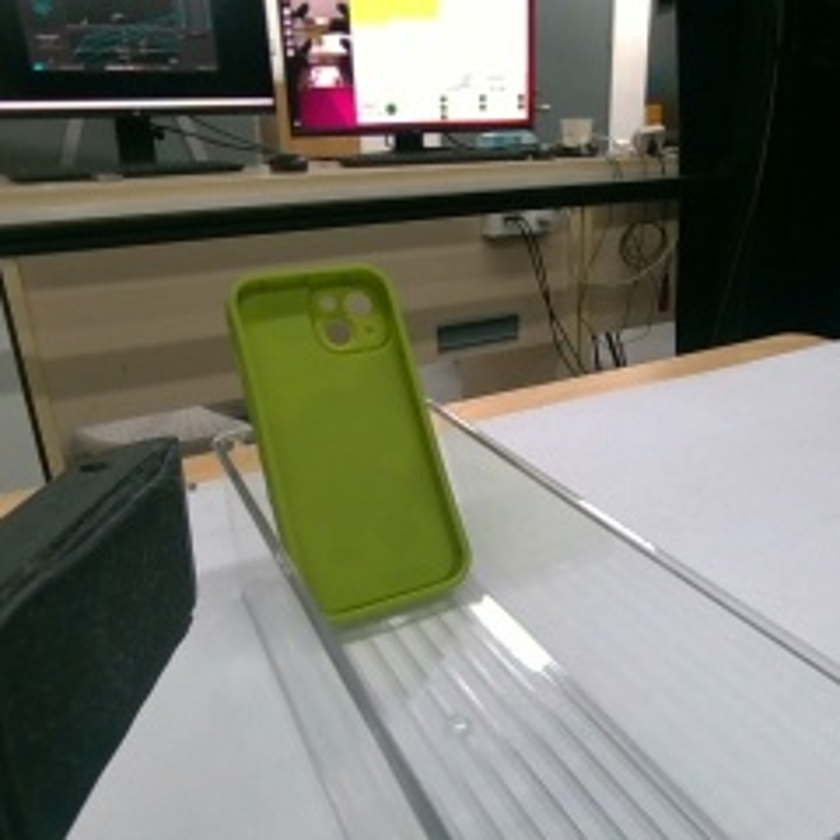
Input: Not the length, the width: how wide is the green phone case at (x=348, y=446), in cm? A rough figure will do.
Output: Around 7 cm.
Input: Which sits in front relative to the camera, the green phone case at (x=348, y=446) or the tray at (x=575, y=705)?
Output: The tray.
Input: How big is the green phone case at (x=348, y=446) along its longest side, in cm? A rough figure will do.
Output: Around 15 cm.
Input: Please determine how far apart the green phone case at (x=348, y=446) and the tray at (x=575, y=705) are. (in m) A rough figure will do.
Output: Around 0.14 m.
